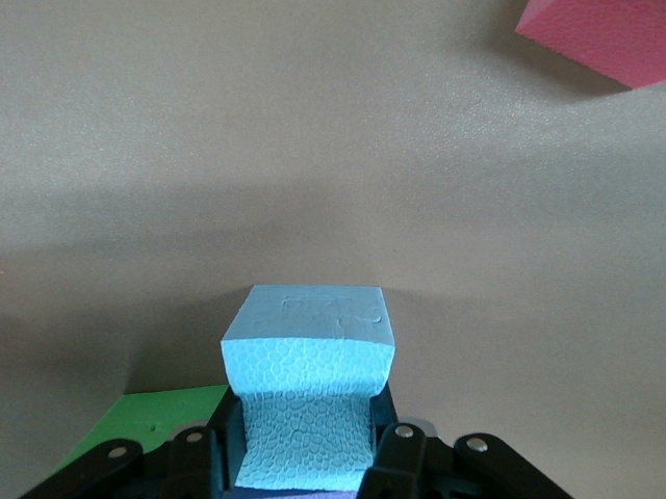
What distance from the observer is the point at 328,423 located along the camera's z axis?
13.5 centimetres

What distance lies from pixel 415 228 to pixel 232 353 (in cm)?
9.9

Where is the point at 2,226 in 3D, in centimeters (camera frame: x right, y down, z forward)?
(-15.6, -1.2, 18.7)

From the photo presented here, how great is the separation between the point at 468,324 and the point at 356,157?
9.7cm

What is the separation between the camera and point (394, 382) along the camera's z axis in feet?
0.663

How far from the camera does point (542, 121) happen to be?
175 mm

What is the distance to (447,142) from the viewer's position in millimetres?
177

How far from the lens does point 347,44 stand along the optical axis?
169mm

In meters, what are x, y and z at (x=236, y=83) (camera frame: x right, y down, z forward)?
(-0.042, -0.072, 0.173)

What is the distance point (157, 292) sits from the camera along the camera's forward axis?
0.192 metres

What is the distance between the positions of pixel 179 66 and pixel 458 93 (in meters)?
0.120

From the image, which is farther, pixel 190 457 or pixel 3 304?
pixel 3 304

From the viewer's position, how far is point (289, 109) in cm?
17.4

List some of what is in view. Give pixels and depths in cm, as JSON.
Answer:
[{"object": "green block", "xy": [146, 422], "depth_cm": 17.7}, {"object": "light blue block", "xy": [308, 348], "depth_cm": 13.1}]

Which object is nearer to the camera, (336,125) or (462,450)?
(462,450)

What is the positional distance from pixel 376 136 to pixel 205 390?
0.147m

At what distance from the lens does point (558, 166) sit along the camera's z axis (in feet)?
0.589

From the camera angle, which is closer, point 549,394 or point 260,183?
point 260,183
